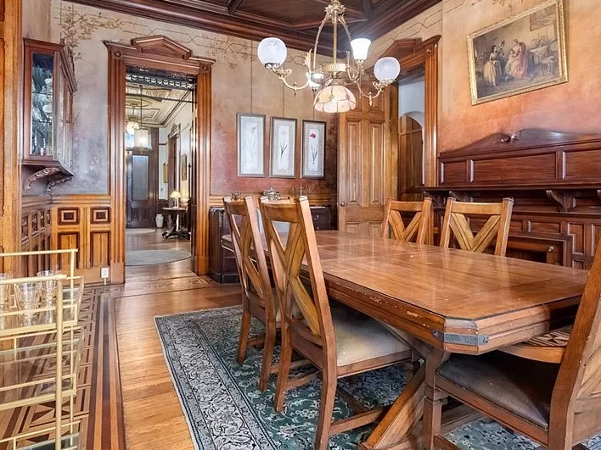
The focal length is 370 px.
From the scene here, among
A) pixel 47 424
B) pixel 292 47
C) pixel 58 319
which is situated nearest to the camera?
pixel 58 319

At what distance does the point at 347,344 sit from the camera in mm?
1539

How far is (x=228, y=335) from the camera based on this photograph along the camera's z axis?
9.33 ft

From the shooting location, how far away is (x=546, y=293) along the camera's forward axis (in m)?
1.23

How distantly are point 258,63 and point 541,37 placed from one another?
10.7 feet

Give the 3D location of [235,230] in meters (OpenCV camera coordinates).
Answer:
(-0.38, 0.03, 2.19)

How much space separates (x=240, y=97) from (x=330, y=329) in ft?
13.5

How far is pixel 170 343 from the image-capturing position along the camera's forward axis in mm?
2683

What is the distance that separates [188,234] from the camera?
9.16 m

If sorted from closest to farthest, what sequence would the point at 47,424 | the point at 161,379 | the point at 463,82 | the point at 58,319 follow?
the point at 58,319, the point at 47,424, the point at 161,379, the point at 463,82

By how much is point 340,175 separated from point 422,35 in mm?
1940

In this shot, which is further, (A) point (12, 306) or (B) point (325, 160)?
(B) point (325, 160)

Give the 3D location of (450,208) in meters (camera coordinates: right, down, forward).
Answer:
(1.00, -0.12, 2.50)

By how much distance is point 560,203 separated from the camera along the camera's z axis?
2.88 meters

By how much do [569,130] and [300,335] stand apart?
2712 millimetres

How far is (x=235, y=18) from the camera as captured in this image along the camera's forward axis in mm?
4624

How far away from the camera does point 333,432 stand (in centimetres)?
152

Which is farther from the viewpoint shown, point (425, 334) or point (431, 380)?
point (431, 380)

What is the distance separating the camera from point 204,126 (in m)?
4.68

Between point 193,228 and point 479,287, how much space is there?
4.23 metres

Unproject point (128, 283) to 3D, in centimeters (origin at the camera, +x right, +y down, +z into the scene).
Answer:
(-200, 66, 438)

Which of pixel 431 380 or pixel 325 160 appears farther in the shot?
pixel 325 160

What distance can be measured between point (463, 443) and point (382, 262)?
82 cm
